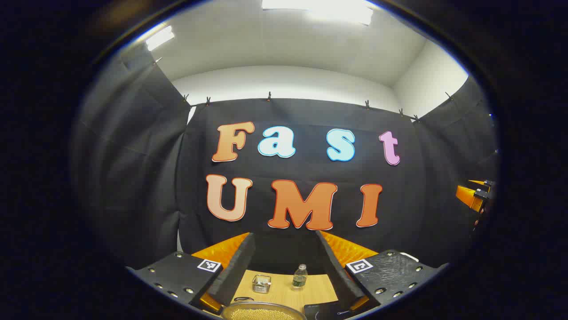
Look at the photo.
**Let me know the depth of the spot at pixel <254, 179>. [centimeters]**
That's 66.7 cm.

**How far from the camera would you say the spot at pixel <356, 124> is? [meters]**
It's about 0.710 m away.

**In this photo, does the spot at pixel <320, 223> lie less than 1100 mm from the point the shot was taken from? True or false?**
true

